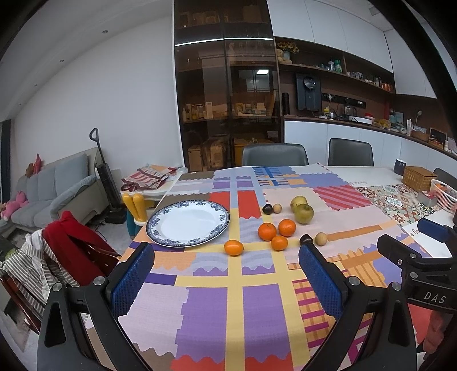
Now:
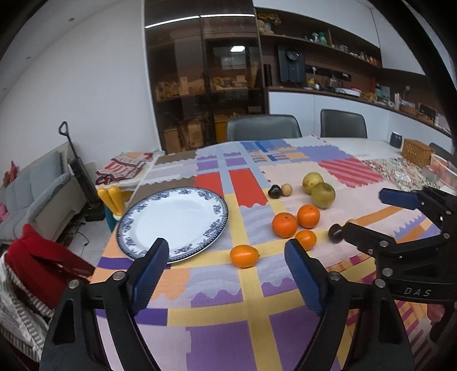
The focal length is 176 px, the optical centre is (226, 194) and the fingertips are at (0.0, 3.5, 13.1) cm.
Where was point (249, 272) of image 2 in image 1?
[236, 258]
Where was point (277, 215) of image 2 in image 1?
[262, 224]
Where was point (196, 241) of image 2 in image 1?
[203, 236]
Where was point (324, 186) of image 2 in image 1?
[304, 206]
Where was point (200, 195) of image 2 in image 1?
[211, 206]
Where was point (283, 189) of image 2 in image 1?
[274, 207]
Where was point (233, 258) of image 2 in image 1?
[226, 248]
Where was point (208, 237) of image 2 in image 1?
[212, 234]
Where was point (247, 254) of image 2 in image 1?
[234, 246]
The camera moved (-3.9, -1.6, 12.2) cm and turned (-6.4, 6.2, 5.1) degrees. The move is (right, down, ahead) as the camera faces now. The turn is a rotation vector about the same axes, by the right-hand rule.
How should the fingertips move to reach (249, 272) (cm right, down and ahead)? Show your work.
Same point in image 1: (236, 258)
Lens distortion: small
Corrected for the turn = (236, 258) rotated by (6.4, -6.2, -5.1) degrees = (222, 236)
Parallax in y = 236 - 272 = -36 px
Pixels from centre = 236 - 194 = 42 px
Depth = (focal length * move down - pixels from centre * move ahead) / parallax = (176 * (-1.6) - 42 * 12.2) / (-36) = (-281.6 - 512.4) / (-36) = -794 / (-36) = 22.1 cm
Right of the camera ≈ 3.1 cm
Down from the camera ≈ 10.6 cm
From the fingertips = (right, down, depth) - fingertips = (3.1, 10.6, 22.1) - (0.0, 3.5, 13.1) = (3.1, 7.1, 9.0) cm
If I closed now, would that point be between the fingertips? no
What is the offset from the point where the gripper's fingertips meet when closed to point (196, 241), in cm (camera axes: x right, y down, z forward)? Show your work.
Same point in image 1: (203, 236)
Lens distortion: small
Corrected for the turn = (203, 236) rotated by (6.4, -6.2, -5.1) degrees = (187, 219)
Parallax in y = 219 - 241 = -22 px
Pixels from centre = 219 - 194 = 25 px
Depth = (focal length * move down - pixels from centre * move ahead) / parallax = (176 * (-1.6) - 25 * 12.2) / (-22) = (-281.6 - 305) / (-22) = -586.6 / (-22) = 26.7 cm
Right of the camera ≈ -4.8 cm
Down from the camera ≈ 7.5 cm
From the fingertips = (right, down, depth) - fingertips = (-4.8, 7.5, 26.7) - (0.0, 3.5, 13.1) = (-4.8, 4.0, 13.6) cm
If I closed now, would that point be between the fingertips? no
